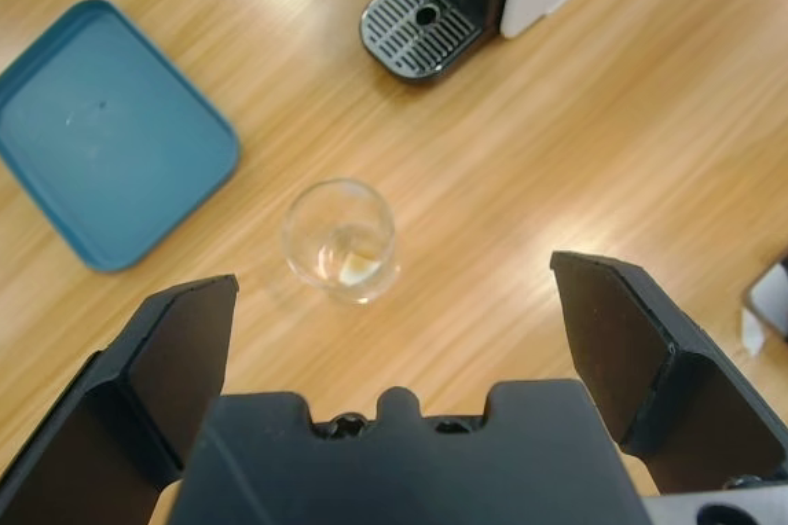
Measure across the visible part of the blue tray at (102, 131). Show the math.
Actual span ≈ 17.0 cm
Edges: (34, 199), (175, 68)
Span in the image = √((175 - 34)² + (199 - 68)²) = 192 px
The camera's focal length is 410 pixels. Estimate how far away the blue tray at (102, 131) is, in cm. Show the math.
Distance from the camera = focal length · actual span / span in the image = 410 · 17.0 / 192 = 36.3 cm
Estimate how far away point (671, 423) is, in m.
0.080
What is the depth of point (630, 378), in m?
0.085
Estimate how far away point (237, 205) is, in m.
0.345
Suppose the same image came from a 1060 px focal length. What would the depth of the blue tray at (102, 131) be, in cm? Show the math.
Distance from the camera = focal length · actual span / span in the image = 1060 · 17.0 / 192 = 93.9 cm
